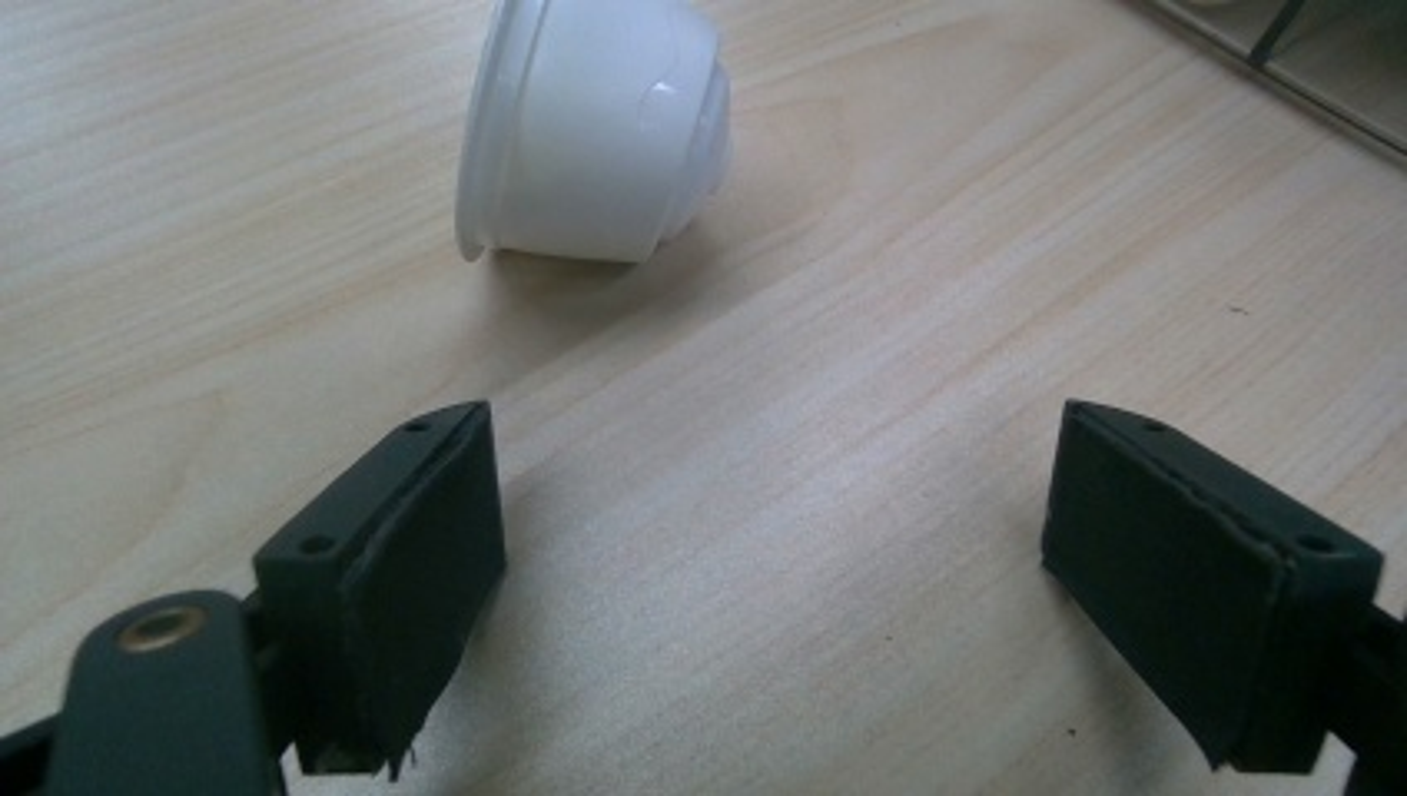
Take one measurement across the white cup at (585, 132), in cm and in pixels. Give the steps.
Actual size ~ 3.8 cm
Endpoints: (466, 132), (728, 132)
Size in the image = 728 - 466 = 262 px
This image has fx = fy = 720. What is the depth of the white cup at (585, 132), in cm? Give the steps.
Distance from the camera = focal length * actual size / size in the image = 720 * 3.8 / 262 = 10.4 cm
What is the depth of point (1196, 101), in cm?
15.2
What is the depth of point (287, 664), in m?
0.062
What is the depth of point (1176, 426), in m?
0.115
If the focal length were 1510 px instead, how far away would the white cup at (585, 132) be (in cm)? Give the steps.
Distance from the camera = focal length * actual size / size in the image = 1510 * 3.8 / 262 = 21.9 cm
